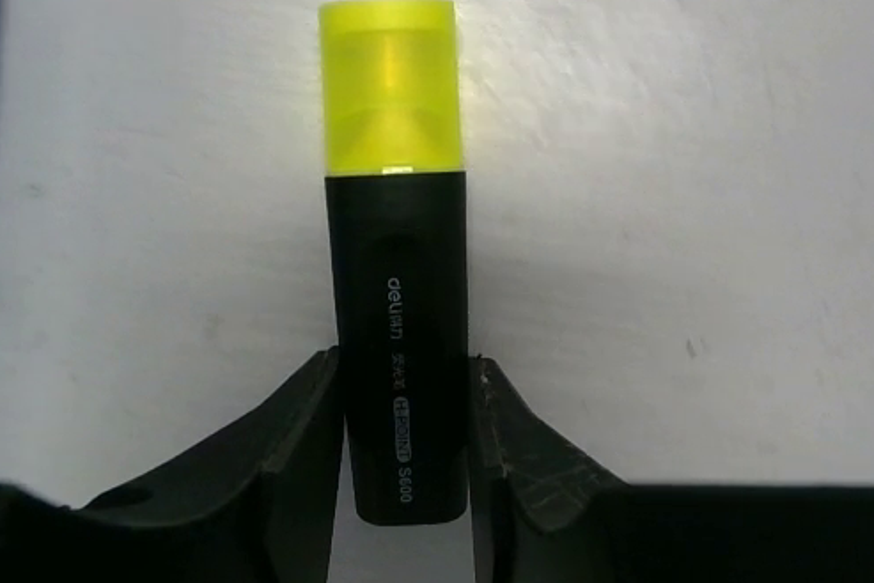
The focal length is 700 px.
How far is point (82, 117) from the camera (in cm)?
14.7
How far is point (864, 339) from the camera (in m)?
0.150
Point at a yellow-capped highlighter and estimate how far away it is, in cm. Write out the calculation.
Pixel: (392, 103)
Opposite edges: (333, 263), (465, 258)
Size in pixels = sqrt((465 - 333)^2 + (263 - 258)^2) = 132 px
Real size: about 2.5 cm
Depth = focal length * real size / size in pixels = 700 * 2.5 / 132 = 13.3 cm
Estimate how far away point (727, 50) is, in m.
0.141
